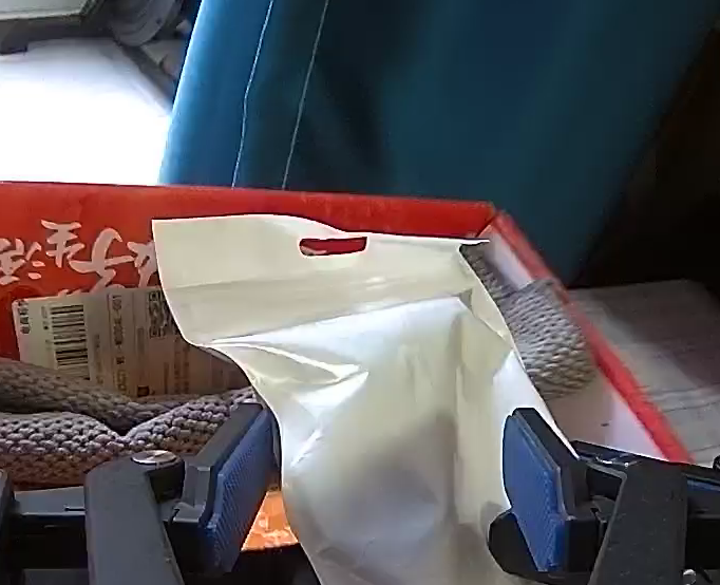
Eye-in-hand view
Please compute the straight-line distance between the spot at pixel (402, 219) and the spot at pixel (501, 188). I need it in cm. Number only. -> 18.8
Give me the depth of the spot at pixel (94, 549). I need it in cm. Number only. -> 8.0
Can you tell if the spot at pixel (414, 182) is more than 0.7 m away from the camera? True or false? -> False.
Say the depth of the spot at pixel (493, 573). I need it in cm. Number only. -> 15.6
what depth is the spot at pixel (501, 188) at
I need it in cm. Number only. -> 49.6
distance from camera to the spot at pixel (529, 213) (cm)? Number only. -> 51.6
